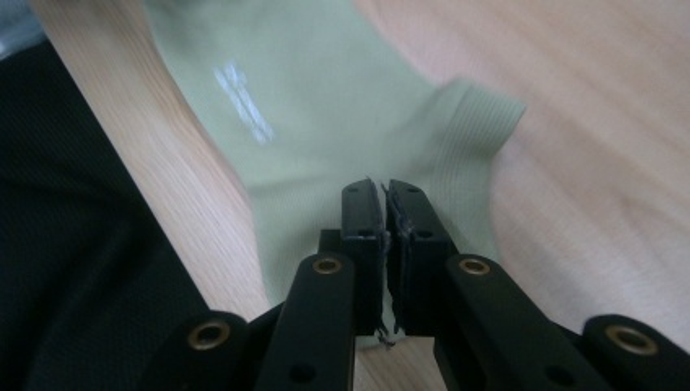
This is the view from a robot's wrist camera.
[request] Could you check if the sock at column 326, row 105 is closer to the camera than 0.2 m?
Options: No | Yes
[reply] Yes
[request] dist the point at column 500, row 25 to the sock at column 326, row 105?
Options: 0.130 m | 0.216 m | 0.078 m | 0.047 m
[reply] 0.078 m
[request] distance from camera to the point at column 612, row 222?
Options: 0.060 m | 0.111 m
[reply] 0.111 m
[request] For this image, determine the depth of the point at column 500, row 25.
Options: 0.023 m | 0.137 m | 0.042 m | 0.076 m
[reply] 0.137 m
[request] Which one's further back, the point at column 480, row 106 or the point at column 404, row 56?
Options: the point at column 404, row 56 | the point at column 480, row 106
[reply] the point at column 404, row 56
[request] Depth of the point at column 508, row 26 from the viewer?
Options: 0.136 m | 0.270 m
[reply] 0.136 m
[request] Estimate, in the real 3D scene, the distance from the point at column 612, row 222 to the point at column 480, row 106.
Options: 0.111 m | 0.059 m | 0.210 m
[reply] 0.059 m
